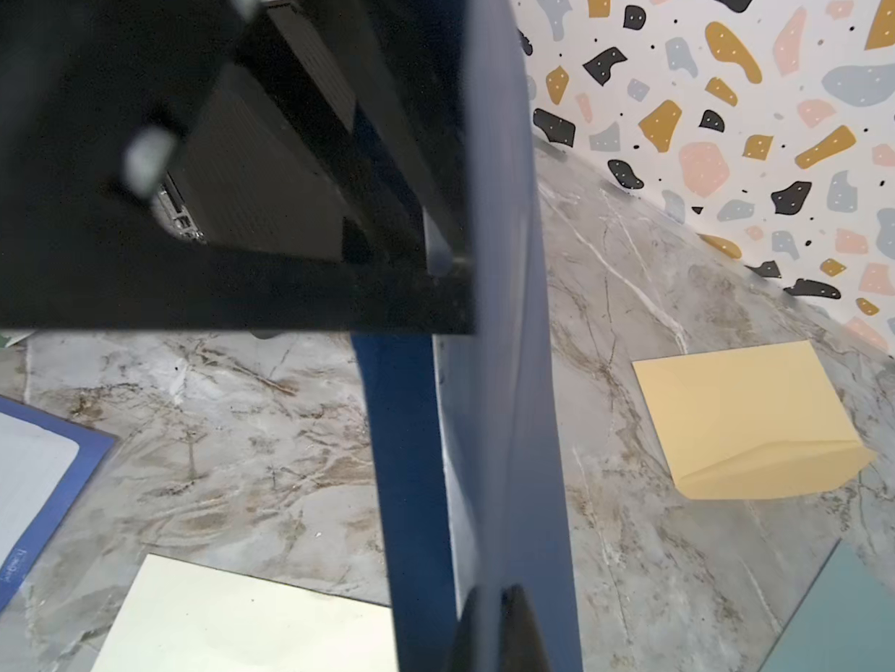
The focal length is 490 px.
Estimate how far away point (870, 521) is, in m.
0.442
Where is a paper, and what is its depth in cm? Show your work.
Pixel: (754, 430)
Edge pixels: (746, 347), (764, 498)
Size in the image = √((764 − 746)² + (498 − 347)²) = 152 px
True size ≈ 13.9 cm
Distance from the camera = focal length × true size / size in the image = 490 × 13.9 / 152 = 44.8 cm
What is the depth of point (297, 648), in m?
0.306
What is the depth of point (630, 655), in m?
0.347
